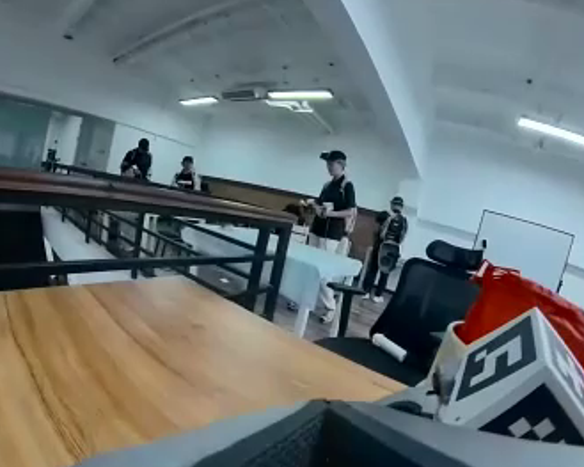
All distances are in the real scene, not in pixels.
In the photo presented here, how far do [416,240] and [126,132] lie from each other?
6250mm

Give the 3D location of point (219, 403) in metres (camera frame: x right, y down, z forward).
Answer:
(-0.107, 0.234, 0.326)

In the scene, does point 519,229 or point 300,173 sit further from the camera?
point 300,173

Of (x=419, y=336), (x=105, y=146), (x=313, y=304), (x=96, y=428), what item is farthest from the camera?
(x=105, y=146)

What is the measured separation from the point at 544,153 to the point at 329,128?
3855 mm

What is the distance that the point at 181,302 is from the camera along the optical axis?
630mm

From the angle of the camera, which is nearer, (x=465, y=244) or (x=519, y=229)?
(x=519, y=229)

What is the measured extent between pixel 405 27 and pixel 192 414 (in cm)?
290.6

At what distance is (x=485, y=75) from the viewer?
280.7 cm

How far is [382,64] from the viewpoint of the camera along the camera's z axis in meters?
1.790

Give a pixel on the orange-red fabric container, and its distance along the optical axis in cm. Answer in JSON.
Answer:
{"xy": [538, 299], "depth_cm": 18.5}

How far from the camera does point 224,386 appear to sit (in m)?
0.368

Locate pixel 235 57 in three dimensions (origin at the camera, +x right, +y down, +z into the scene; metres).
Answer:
(-1.003, -3.008, 4.261)

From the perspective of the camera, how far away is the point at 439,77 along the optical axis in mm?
3224

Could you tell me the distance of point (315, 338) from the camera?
2297mm

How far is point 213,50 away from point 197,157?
3226mm

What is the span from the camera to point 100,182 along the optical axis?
0.661 meters

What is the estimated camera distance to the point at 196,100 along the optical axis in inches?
214.16
